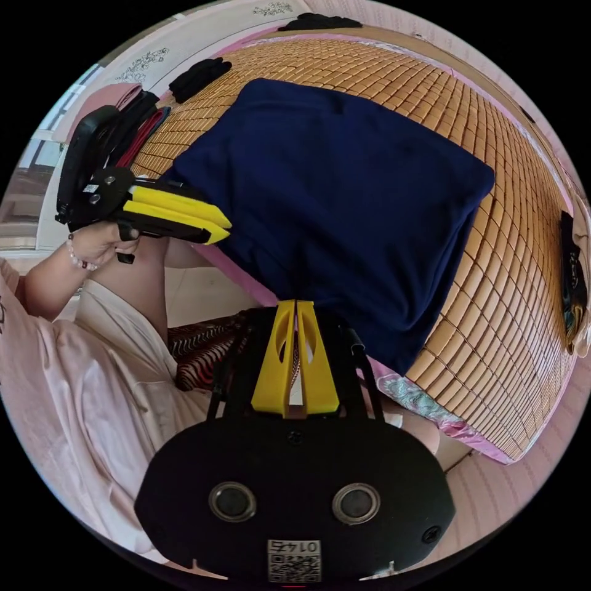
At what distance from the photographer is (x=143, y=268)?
0.234m
